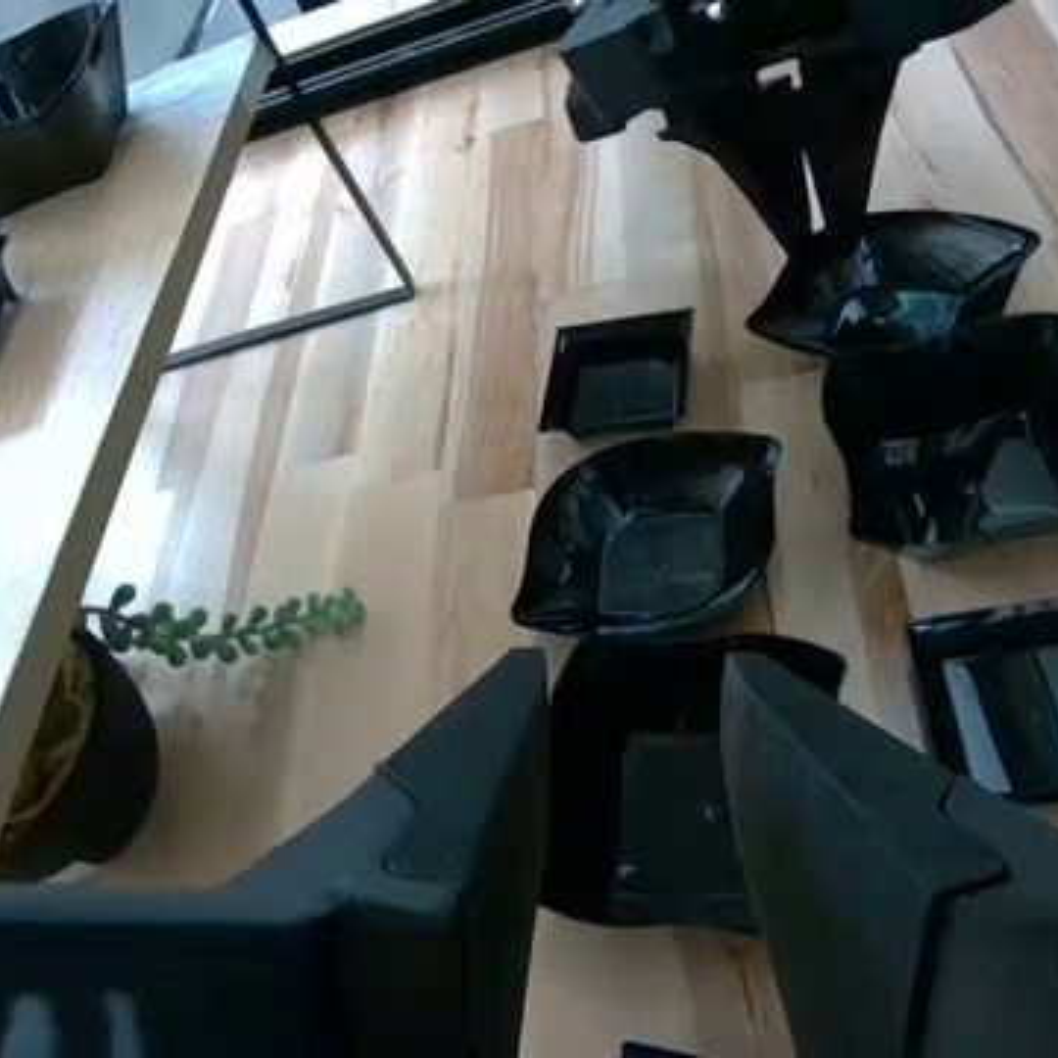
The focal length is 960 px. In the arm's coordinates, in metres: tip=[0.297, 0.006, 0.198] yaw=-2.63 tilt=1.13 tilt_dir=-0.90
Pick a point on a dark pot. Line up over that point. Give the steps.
Dark pot: at (983, 430)
Spot straight below the gripper: below the image
Gap right in the image ≈ 0.095 m
Gap up in the image ≈ 0.215 m
Image right, in the arm's axes = (cos(yaw), sin(yaw)) = (cos(-2.63), sin(-2.63)) = (-0.872, -0.490)
Image up, in the arm's axes = (-sin(yaw), cos(yaw)) = (0.490, -0.872)
Move = gap right × image right + gap up × image up = 0.095 × (-0.872, -0.490) + 0.215 × (0.490, -0.872) = (0.023, -0.234) m
Target = tip + move = (0.297, 0.006) + (0.023, -0.234) = (0.320, -0.228) m
Distance to move = √(0.023² + (-0.234)²) = 0.235 m
Lined up before moving (within 0.02 m)? 0.235 ≥ 0.02, so no
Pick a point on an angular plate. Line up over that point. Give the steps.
Angular plate: at (1047, 721)
Spot straight below the gripper: below the image
Gap right in the image ≈ 0.080 m
Gap up in the image ≈ 0.096 m
Image right, in the arm's axes = (cos(yaw), sin(yaw)) = (cos(-2.63), sin(-2.63)) = (-0.872, -0.490)
Image up, in the arm's axes = (-sin(yaw), cos(yaw)) = (0.490, -0.872)
Move = gap right × image right + gap up × image up = 0.080 × (-0.872, -0.490) + 0.096 × (0.490, -0.872) = (-0.023, -0.123) m
Target = tip + move = (0.297, 0.006) + (-0.023, -0.123) = (0.274, -0.117) m
Distance to move = √((-0.023)² + (-0.123)²) = 0.125 m
Lined up before moving (within 0.02 m)? 0.125 ≥ 0.02, so no
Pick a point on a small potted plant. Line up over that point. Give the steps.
Small potted plant: at (89, 774)
Spot straight below the gripper: below the image
Gap right in the image ≈ -0.235 m
Gap up in the image ≈ 0.107 m
Image right, in the arm's axes = (cos(yaw), sin(yaw)) = (cos(-2.63), sin(-2.63)) = (-0.872, -0.490)
Image up, in the arm's axes = (-sin(yaw), cos(yaw)) = (0.490, -0.872)
Move = gap right × image right + gap up × image up = -0.235 × (-0.872, -0.490) + 0.107 × (0.490, -0.872) = (0.257, 0.022) m
Target = tip + move = (0.297, 0.006) + (0.257, 0.022) = (0.554, 0.028) m
Distance to move = √(0.257² + 0.022²) = 0.258 m
Lined up before moving (within 0.02 m)? 0.258 ≥ 0.02, so no
